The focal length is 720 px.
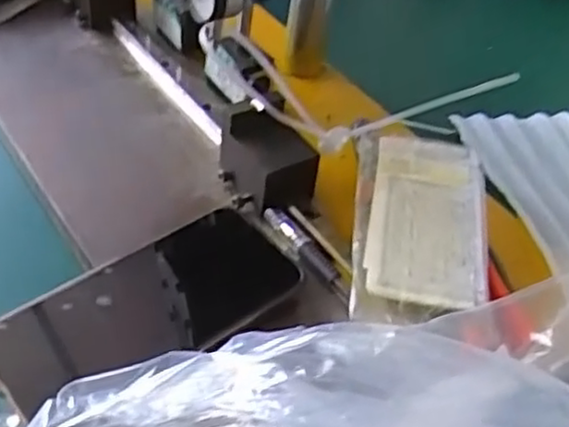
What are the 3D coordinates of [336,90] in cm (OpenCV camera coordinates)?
(3.8, -9.1, 53.7)

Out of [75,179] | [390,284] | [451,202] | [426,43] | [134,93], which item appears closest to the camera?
[390,284]

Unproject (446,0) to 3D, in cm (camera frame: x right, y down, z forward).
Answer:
(16.4, -21.6, 74.8)

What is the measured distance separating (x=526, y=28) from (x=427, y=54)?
0.349 ft

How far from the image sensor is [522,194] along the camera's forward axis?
49.3cm

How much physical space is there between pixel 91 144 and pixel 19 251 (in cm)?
10.5

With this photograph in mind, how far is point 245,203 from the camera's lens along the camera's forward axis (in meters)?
0.44

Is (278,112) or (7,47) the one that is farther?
(7,47)

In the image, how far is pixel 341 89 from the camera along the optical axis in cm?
53.6

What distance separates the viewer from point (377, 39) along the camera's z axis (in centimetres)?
78.4

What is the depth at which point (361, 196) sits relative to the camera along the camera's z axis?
0.42 m

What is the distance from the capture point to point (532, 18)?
78.5cm

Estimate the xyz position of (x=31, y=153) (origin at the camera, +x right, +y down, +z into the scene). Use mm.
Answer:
(-168, -40, 477)

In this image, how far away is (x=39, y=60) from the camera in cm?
53.2

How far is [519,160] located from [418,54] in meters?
0.31

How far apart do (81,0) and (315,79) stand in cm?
20.0

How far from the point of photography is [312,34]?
0.54 m

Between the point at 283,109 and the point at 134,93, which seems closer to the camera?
the point at 283,109

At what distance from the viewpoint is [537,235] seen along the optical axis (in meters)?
0.46

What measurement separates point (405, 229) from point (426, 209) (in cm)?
2.2

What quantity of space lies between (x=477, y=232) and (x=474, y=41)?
450 millimetres

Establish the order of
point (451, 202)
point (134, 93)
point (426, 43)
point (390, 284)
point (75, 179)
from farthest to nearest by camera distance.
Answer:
point (426, 43)
point (134, 93)
point (75, 179)
point (451, 202)
point (390, 284)

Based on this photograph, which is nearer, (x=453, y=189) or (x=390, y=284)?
(x=390, y=284)
